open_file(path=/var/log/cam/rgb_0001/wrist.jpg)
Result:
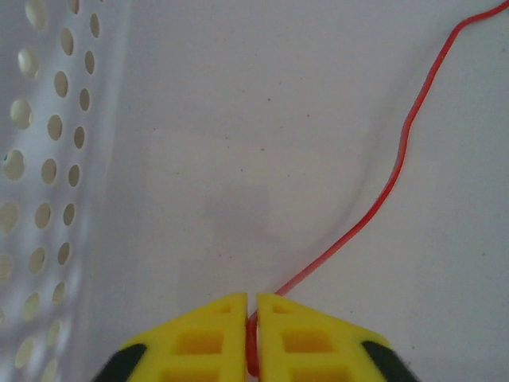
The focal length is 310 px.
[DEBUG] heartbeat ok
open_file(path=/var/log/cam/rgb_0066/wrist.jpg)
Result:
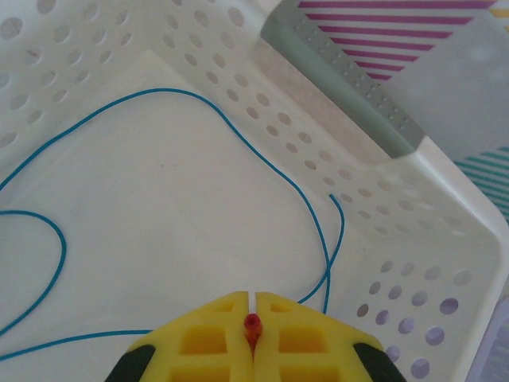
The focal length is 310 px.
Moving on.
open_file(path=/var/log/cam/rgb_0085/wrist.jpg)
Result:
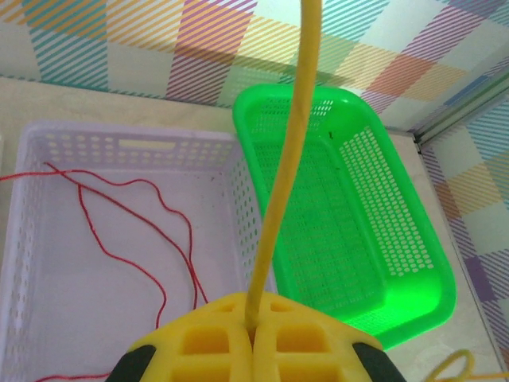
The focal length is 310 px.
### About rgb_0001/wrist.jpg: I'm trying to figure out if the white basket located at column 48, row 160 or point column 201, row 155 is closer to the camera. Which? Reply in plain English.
The white basket located at column 48, row 160, by the look of it.

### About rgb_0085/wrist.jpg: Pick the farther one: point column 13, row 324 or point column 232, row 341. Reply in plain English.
Point column 13, row 324 is farther.

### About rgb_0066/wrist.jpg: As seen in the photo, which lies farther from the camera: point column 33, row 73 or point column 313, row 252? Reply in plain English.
Point column 313, row 252 sits farther back.

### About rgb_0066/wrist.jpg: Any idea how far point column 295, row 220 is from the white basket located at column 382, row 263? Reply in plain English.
approx 5.8 cm

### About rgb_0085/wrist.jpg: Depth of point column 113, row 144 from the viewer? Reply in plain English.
37.4 cm or so.

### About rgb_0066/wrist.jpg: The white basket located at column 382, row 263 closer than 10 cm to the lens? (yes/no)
no

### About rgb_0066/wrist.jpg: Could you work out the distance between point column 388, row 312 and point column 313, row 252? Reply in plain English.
About 5.2 cm, straight-line.

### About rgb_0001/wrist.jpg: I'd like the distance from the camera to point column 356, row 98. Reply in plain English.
14.4 cm, roughly.

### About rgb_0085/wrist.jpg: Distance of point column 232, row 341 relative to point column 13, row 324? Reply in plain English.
30.0 cm or so.

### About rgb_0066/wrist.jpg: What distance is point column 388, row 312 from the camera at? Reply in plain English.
Roughly 16.0 cm.

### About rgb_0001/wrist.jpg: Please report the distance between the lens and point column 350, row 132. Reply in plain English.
About 14.4 cm from the camera.

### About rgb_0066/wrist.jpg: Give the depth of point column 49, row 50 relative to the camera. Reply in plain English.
That's 12.2 cm.

